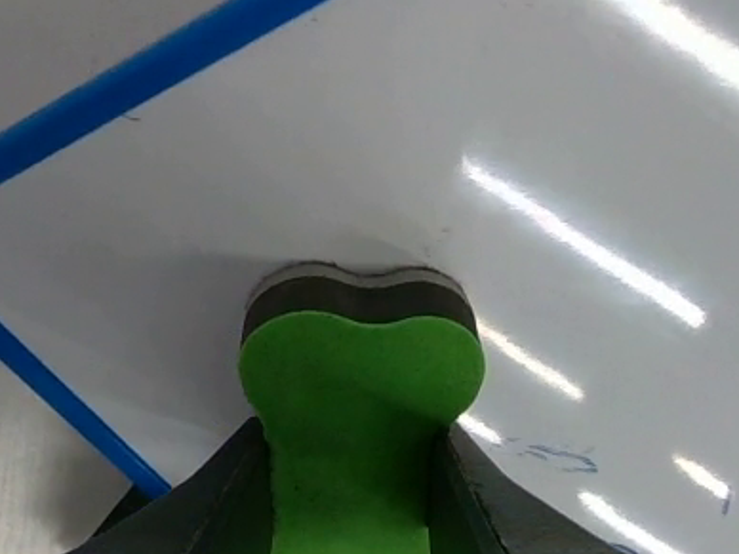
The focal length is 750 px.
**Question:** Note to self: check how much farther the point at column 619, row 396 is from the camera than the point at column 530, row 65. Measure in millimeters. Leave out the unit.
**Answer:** 35

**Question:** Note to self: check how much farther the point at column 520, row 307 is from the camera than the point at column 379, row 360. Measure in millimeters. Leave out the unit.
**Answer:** 24

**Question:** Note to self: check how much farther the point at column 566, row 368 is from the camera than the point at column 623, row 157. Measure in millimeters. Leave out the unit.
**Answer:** 23

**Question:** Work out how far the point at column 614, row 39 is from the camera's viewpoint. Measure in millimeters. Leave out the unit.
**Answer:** 116

